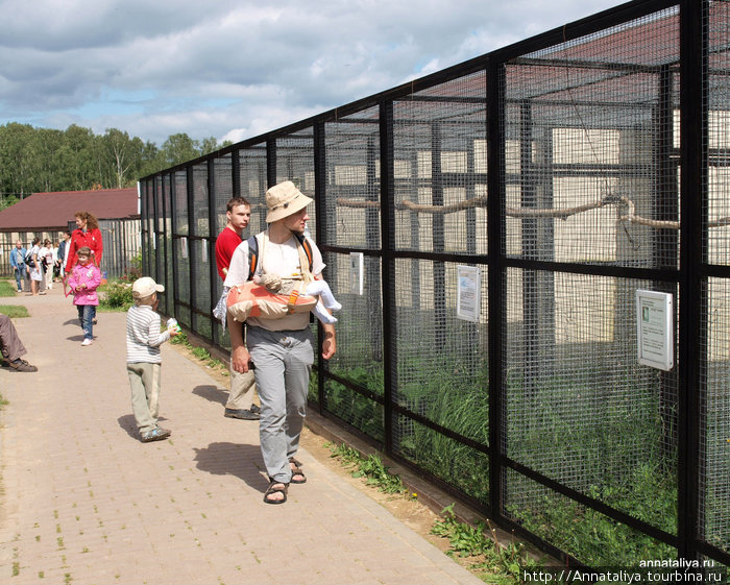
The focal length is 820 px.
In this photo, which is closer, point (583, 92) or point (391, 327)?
point (583, 92)

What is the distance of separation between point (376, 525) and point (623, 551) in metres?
1.57

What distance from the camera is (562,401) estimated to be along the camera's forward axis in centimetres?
409

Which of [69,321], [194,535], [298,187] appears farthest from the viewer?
[69,321]

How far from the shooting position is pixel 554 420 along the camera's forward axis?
4109 millimetres

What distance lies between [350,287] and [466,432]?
188 cm

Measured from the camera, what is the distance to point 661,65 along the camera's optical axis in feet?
11.4

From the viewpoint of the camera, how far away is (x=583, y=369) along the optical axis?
4055 millimetres

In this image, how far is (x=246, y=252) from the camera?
5.18 metres

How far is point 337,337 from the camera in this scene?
23.0 feet

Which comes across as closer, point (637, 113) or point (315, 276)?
point (637, 113)

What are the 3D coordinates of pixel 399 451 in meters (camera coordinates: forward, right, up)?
(5.72, 0.24, -1.10)

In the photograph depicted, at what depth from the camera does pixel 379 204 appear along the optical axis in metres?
5.99

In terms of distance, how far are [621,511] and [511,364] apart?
3.43ft

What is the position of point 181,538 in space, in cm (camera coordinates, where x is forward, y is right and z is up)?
(457, -102, -137)

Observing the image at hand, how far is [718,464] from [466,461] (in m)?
1.96

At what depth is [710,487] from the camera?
3.08 meters

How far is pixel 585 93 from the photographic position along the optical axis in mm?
3857

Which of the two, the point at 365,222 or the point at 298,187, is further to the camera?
the point at 298,187

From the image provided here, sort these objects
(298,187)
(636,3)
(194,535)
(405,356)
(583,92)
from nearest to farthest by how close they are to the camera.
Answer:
1. (636,3)
2. (583,92)
3. (194,535)
4. (405,356)
5. (298,187)

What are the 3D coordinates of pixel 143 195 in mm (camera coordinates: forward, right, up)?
(18031, -4862, 2128)

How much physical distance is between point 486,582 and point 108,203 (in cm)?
4821

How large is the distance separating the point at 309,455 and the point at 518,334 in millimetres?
2615
